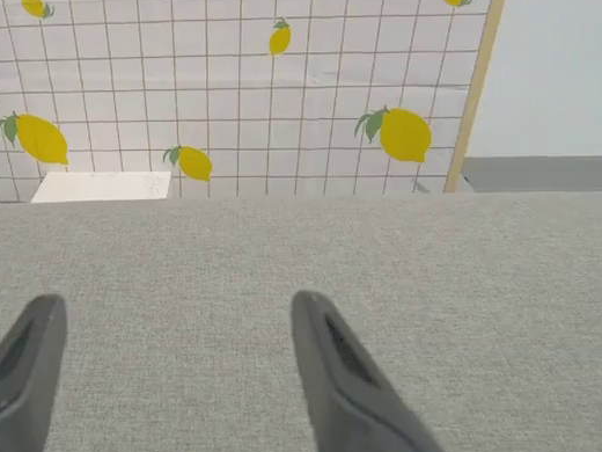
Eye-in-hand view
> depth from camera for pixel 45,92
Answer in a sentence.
The distance from the camera to pixel 45,92 is 803 mm.
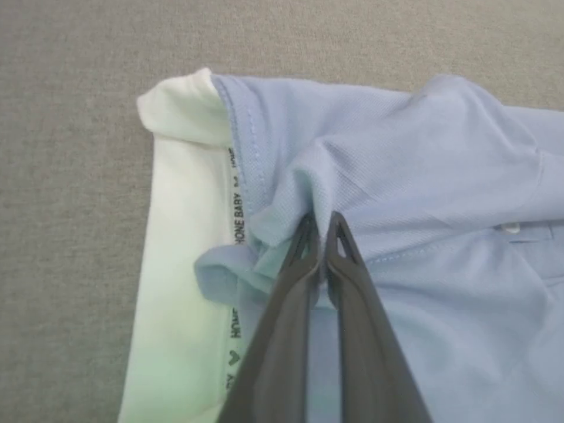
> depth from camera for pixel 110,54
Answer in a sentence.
The distance from the camera to pixel 110,54 is 168 mm.
